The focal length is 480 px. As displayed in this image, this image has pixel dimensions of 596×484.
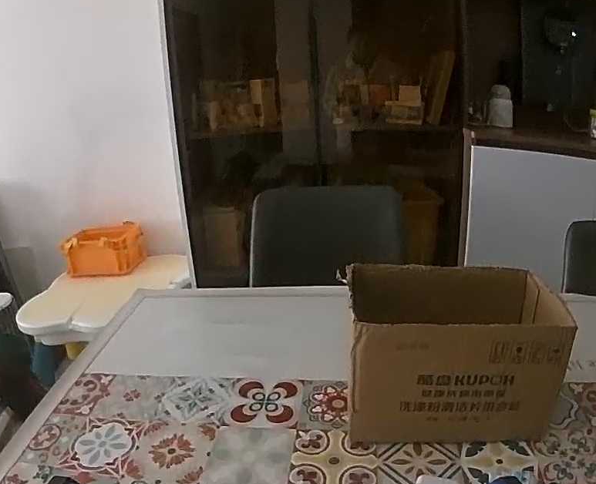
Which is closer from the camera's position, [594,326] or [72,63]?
[594,326]

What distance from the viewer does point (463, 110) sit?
1268mm

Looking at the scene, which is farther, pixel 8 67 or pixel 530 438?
pixel 8 67

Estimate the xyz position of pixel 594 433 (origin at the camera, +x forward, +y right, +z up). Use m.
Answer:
(0.455, 0.361, -0.209)

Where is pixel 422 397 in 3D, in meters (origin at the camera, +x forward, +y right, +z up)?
(0.449, 0.127, -0.153)

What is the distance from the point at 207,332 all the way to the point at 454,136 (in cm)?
94.4

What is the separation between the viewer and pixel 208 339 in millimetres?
715

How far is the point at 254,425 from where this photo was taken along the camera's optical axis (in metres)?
0.52

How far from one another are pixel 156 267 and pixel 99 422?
1244mm

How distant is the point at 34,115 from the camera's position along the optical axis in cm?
176.2

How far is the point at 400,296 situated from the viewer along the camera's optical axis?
22.61 inches

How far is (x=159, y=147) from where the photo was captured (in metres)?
1.75

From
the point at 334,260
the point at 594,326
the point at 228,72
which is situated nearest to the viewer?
the point at 594,326

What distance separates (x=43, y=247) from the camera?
193.4cm

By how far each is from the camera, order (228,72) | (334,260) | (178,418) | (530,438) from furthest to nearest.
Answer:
(228,72), (334,260), (178,418), (530,438)

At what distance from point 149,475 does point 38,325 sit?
1141 mm

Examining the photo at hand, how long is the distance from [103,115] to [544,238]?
1615mm

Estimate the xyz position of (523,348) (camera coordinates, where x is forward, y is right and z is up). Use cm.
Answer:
(41.7, 22.1, -9.5)

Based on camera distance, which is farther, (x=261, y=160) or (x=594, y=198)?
(x=261, y=160)

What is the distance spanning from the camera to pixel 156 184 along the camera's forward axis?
5.896 ft

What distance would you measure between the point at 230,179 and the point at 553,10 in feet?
4.13

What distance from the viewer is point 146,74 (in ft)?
5.49

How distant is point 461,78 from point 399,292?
0.91 m
